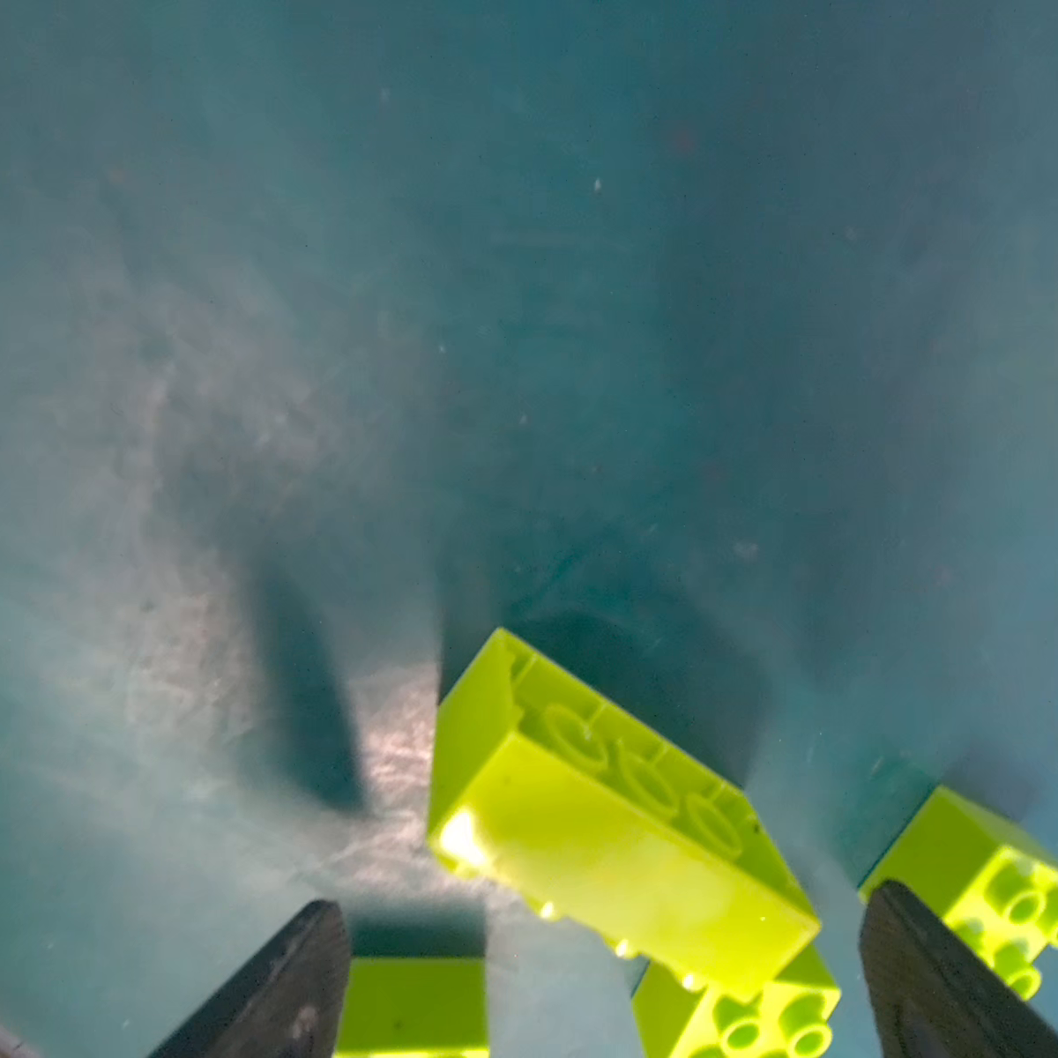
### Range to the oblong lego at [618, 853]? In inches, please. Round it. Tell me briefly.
The oblong lego at [618, 853] sits 3 inches from the camera.

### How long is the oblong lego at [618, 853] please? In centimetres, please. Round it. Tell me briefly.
At its longest, the oblong lego at [618, 853] measures roughly 7 centimetres.

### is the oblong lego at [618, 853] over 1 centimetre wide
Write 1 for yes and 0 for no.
1

